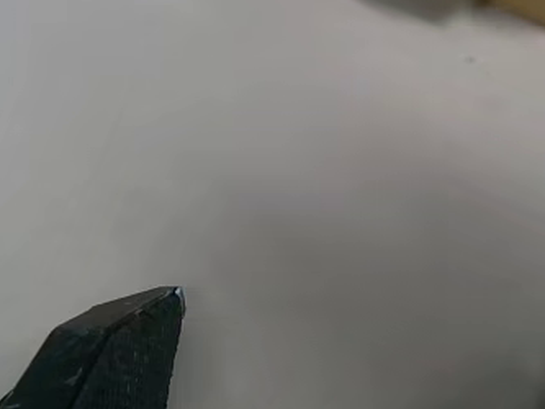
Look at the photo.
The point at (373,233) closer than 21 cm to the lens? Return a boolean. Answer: true
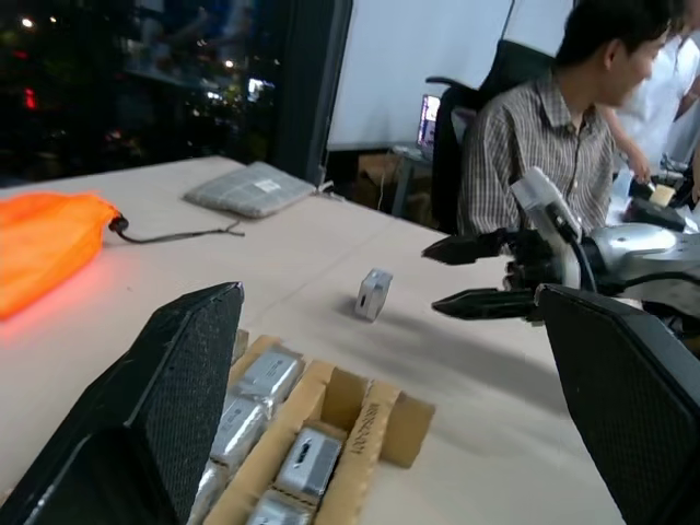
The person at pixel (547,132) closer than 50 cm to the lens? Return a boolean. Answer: false
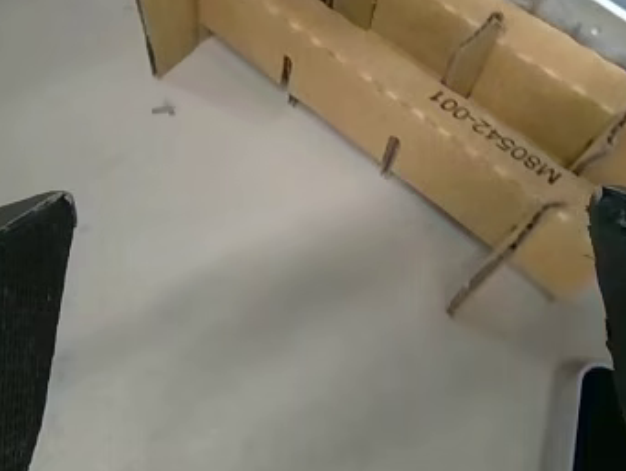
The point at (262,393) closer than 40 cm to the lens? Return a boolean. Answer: true
